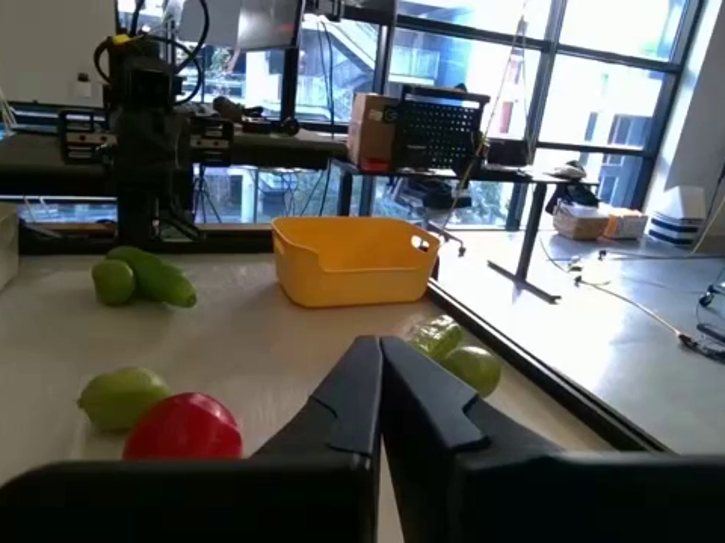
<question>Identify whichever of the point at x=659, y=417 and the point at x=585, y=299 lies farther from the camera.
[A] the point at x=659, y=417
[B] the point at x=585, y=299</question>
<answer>[B]</answer>
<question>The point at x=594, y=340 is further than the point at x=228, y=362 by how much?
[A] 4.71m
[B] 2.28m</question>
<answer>[B]</answer>
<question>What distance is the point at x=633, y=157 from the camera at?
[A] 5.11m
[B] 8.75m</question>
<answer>[A]</answer>
